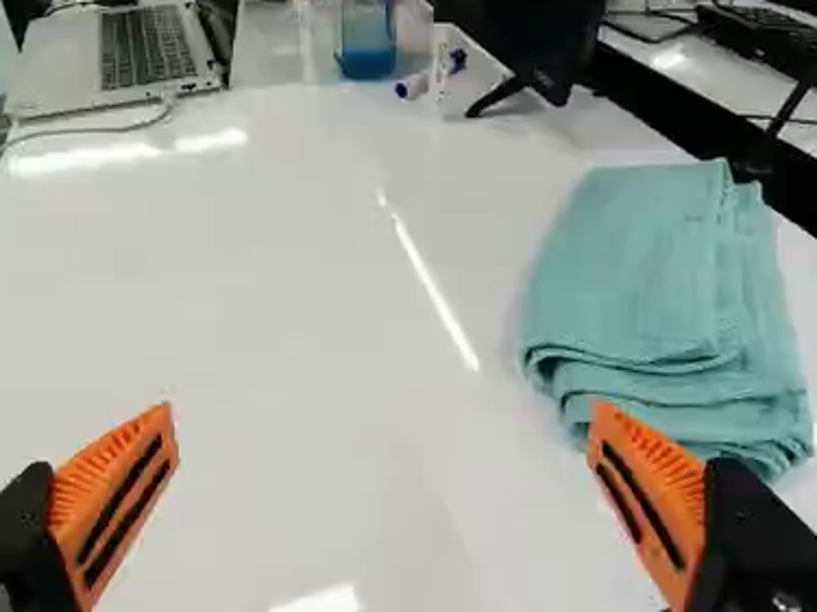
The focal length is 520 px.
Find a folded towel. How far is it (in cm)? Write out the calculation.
Position in the image: (659, 306)
Edges: (518, 336), (789, 316)
Span in pixels = sqrt((789 - 518)^2 + (336 - 316)^2) = 272 px
True span ≈ 14.6 cm
Depth = focal length * true span / span in pixels = 520 * 14.6 / 272 = 27.9 cm
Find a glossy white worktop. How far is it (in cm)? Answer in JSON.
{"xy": [290, 260], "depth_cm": 37.6}
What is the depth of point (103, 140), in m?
0.51
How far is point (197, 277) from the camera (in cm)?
36.6
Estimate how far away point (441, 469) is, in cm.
25.9
